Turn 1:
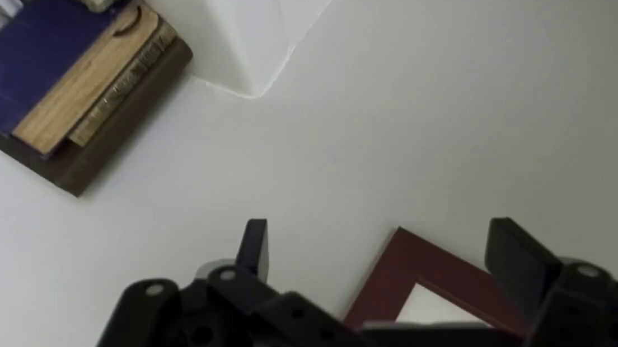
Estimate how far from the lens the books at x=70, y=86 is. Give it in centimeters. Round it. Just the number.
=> 43
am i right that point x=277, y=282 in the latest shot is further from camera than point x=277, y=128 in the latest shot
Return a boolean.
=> false
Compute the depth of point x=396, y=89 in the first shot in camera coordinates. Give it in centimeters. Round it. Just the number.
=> 47
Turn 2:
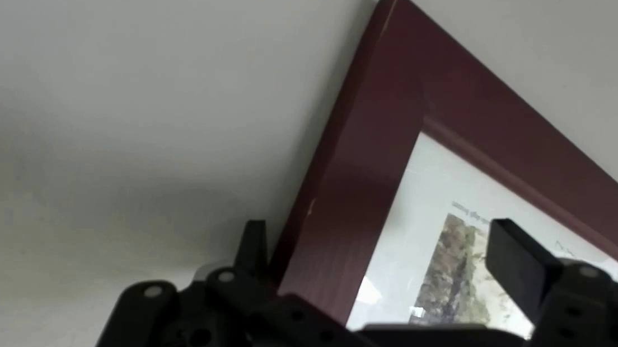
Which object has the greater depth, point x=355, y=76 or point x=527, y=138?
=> point x=527, y=138
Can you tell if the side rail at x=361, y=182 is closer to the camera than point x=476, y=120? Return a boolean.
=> true
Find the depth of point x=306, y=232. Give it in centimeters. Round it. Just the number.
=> 15
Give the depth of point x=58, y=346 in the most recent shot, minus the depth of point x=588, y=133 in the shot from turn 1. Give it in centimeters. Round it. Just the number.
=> -29
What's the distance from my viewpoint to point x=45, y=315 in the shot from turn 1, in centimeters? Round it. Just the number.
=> 43
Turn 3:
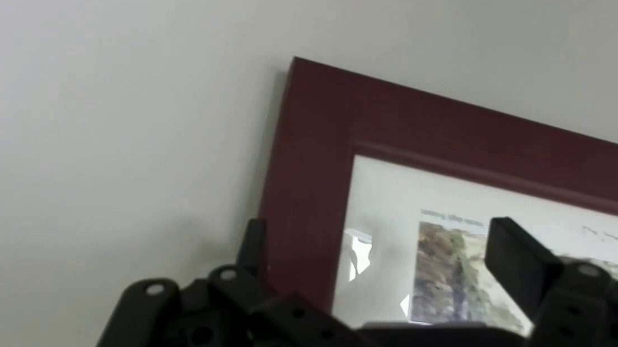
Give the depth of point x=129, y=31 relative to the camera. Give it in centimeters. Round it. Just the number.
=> 19
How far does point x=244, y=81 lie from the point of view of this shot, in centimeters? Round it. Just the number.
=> 20
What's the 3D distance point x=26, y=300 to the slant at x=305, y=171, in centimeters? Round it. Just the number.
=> 12
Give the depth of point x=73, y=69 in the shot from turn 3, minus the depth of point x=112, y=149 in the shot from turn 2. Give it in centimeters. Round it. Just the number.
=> 6
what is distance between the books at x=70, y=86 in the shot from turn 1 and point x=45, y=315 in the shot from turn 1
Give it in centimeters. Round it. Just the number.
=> 24
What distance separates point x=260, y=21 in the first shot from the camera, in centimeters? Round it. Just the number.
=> 45
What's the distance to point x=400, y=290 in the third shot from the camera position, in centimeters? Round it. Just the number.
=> 19
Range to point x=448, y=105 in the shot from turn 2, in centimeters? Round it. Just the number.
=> 18
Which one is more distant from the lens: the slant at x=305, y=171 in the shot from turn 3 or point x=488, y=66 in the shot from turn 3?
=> point x=488, y=66 in the shot from turn 3
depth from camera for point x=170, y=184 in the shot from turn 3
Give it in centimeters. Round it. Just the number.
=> 18
